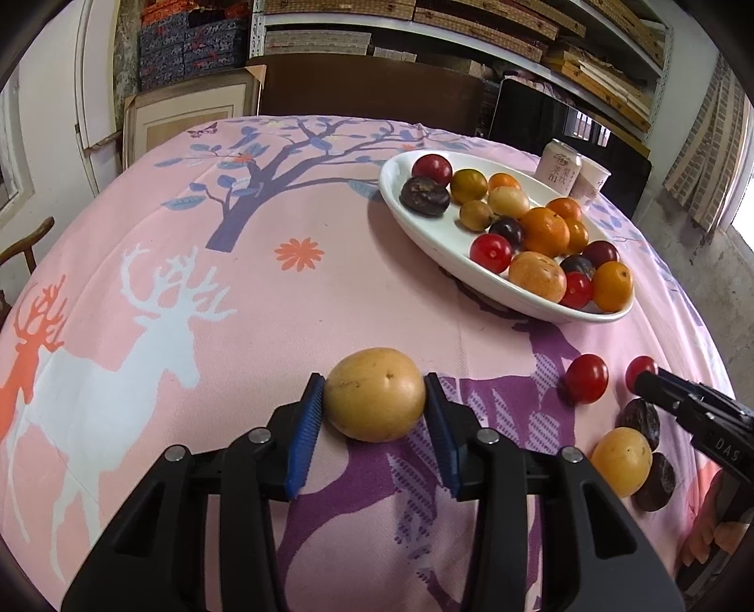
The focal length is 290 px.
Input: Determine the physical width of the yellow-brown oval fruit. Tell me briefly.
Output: Something like 38 millimeters.
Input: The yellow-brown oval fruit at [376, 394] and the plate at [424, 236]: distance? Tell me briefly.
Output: My estimate is 102 millimeters.
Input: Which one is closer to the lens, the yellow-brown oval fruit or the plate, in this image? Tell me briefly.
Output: The yellow-brown oval fruit is in front.
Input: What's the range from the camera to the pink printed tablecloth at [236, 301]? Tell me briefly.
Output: It's 156 millimeters away.
